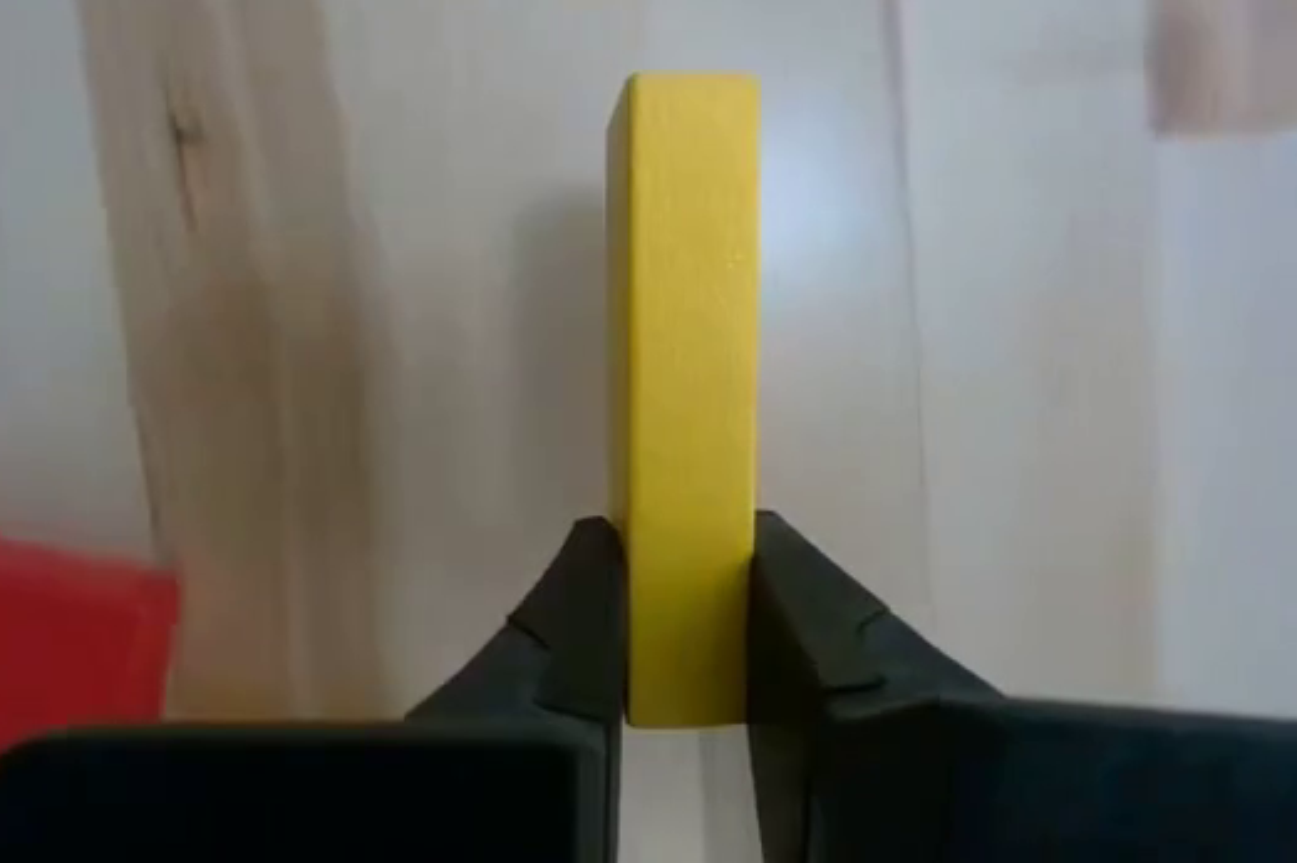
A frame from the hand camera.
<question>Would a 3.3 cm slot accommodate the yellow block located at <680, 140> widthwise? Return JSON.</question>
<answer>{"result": true}</answer>
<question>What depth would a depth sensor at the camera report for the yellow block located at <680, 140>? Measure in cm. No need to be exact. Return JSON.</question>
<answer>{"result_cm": 9}</answer>
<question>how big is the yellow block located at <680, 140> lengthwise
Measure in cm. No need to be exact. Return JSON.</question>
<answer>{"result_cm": 7}</answer>
